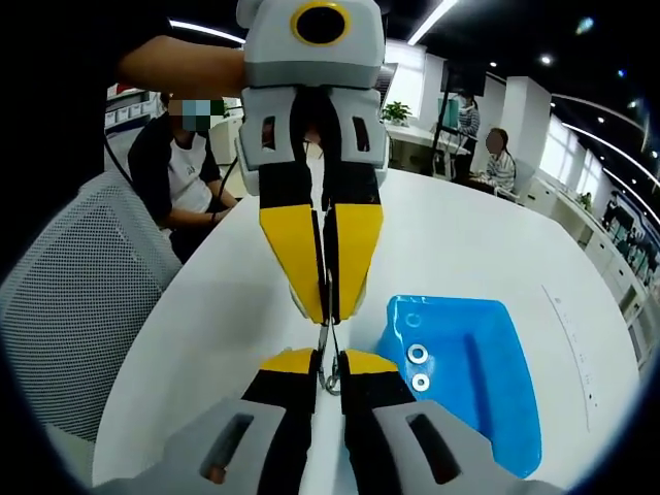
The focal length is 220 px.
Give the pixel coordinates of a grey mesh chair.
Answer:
(84, 310)

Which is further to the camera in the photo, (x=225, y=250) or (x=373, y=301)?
(x=225, y=250)

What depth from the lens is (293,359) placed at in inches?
3.61

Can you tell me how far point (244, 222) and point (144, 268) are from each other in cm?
17.0

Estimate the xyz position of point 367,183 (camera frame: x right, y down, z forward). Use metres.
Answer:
(0.016, -0.031, 0.093)

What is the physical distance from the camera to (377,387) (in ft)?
0.230

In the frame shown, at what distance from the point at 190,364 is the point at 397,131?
86.84 inches

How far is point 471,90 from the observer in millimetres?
1024

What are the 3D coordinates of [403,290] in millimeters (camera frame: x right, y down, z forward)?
(83, 43, 238)

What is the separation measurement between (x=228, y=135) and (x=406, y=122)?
2.546 m

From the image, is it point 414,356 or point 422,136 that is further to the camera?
point 422,136

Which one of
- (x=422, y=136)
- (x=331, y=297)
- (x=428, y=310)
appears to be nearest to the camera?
(x=331, y=297)

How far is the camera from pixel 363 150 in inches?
3.87

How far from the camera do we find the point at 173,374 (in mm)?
129

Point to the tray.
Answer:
(485, 392)

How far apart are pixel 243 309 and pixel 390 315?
0.453 ft

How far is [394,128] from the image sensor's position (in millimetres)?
2058

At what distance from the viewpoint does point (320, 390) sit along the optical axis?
0.480 feet

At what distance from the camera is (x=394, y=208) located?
1.305 ft
